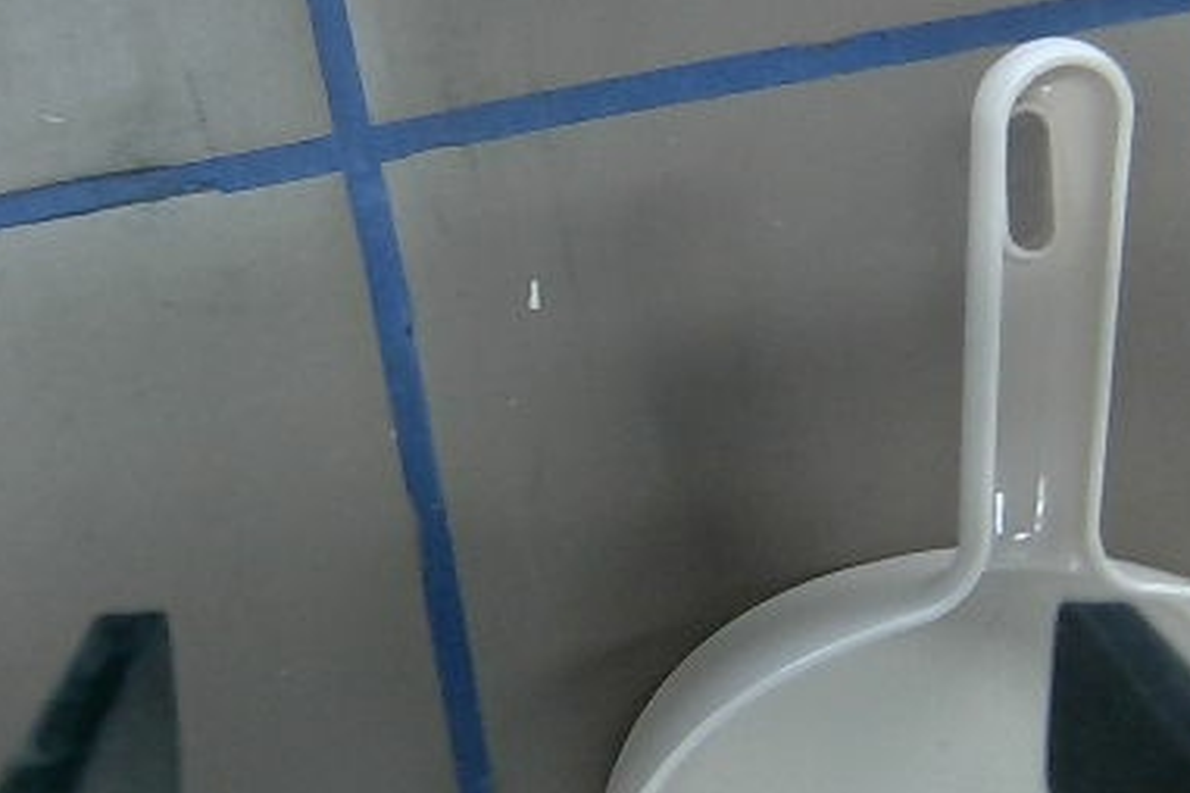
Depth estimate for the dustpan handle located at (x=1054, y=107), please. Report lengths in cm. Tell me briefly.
The dustpan handle located at (x=1054, y=107) is at a depth of 39.5cm.
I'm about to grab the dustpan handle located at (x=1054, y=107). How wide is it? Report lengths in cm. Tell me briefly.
In reality, the dustpan handle located at (x=1054, y=107) is 4.1cm wide.
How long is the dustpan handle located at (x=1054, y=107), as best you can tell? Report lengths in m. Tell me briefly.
End to end, the dustpan handle located at (x=1054, y=107) spans about 0.145m.
